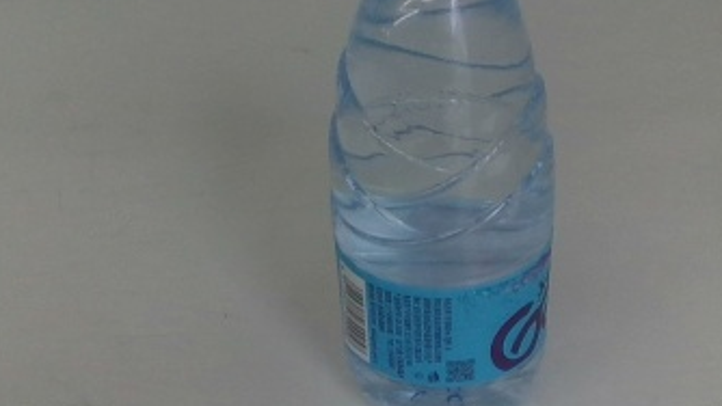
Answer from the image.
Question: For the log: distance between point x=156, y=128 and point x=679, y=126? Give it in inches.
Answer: 9.7 inches

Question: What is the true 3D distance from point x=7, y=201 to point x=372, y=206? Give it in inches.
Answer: 8.7 inches

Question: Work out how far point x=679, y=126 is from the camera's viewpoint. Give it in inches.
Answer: 17.8 inches

